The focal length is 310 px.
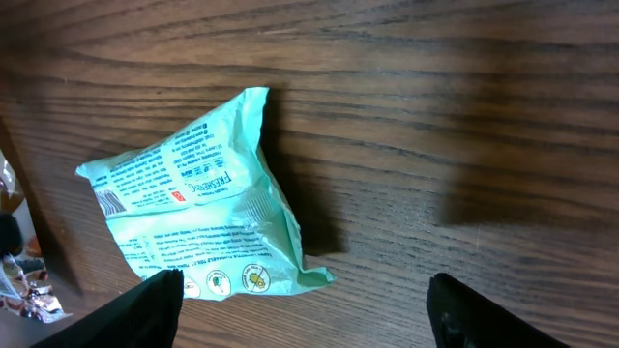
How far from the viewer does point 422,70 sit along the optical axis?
9.4cm

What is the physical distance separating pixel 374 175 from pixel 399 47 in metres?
0.043

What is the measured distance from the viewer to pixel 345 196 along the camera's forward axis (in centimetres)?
12.1

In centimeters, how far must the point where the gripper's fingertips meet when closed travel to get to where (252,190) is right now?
3.7

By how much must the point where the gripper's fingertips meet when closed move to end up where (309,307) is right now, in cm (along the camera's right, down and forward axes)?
(0.1, 3.1, 5.7)

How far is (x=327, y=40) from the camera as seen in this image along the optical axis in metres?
0.101

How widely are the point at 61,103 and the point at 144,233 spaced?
0.090m

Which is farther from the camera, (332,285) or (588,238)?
(332,285)

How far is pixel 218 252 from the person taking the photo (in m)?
0.126

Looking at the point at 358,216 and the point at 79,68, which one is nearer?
the point at 358,216

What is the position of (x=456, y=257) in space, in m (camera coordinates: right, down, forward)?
(0.054, 0.031, 0.113)

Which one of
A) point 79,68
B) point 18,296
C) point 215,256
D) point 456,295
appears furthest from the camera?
point 18,296

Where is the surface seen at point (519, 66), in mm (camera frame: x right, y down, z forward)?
(58, -29, 84)

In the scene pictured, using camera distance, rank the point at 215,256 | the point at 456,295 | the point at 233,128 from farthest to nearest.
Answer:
the point at 215,256
the point at 233,128
the point at 456,295

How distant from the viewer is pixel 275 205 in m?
0.113

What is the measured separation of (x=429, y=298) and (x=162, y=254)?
11.3 cm

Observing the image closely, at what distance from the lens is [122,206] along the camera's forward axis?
14.1 cm

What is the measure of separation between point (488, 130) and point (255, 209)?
0.079 m

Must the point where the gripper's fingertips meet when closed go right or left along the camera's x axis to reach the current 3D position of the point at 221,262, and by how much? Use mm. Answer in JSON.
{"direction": "left", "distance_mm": 34}

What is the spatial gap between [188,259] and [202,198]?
3.5cm

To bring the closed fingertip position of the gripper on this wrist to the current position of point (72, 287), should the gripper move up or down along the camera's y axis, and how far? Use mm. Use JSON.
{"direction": "down", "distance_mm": 58}

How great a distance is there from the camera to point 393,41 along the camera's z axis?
0.308 ft

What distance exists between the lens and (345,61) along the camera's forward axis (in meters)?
0.101

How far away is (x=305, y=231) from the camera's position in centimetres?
13.5

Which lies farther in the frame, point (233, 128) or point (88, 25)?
point (88, 25)

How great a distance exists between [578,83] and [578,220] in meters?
0.041

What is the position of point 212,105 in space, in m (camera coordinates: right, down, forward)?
(-0.039, -0.027, 0.129)
